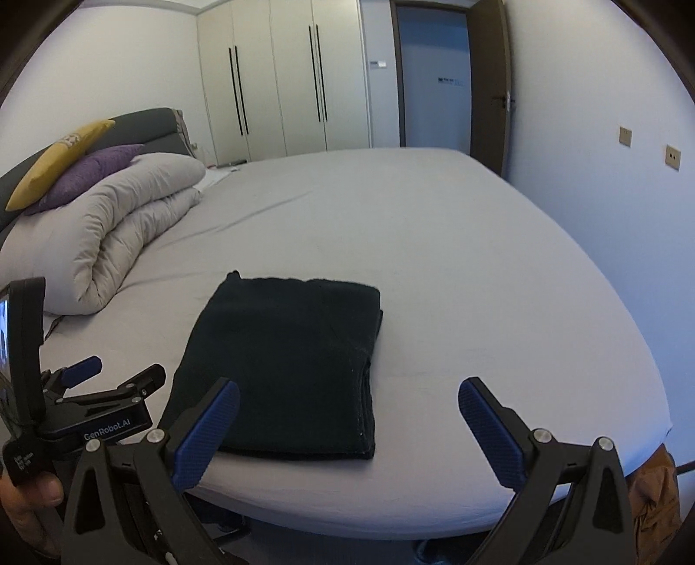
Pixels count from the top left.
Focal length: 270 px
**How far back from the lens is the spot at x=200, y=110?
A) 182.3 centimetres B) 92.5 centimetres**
A) 182.3 centimetres

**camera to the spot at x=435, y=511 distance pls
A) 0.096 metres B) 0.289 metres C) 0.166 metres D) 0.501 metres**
C) 0.166 metres

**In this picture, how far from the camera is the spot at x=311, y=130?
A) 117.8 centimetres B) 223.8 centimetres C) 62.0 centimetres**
B) 223.8 centimetres

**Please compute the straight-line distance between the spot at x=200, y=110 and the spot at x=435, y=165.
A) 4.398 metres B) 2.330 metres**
B) 2.330 metres

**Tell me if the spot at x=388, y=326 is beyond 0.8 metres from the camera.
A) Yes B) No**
B) No

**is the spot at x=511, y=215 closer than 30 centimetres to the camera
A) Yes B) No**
B) No

